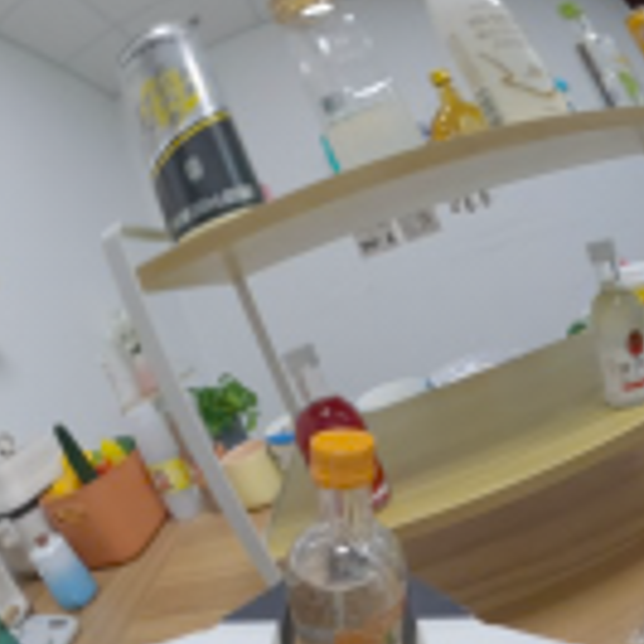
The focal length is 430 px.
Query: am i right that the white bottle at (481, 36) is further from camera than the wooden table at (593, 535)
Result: no
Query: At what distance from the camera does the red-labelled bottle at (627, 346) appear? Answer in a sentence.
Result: Measured from the camera, the red-labelled bottle at (627, 346) is 19.2 cm away.
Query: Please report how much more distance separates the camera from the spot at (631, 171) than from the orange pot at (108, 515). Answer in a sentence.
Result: Seen from the camera, the spot at (631, 171) lies further off than the orange pot at (108, 515) by about 127.7 cm.
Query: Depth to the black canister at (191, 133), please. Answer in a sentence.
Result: Relative to the camera, the black canister at (191, 133) sits at a depth of 19.3 cm.
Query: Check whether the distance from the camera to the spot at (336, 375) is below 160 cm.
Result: no
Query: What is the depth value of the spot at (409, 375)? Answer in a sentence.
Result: In camera coordinates, the spot at (409, 375) has a depth of 206.3 cm.
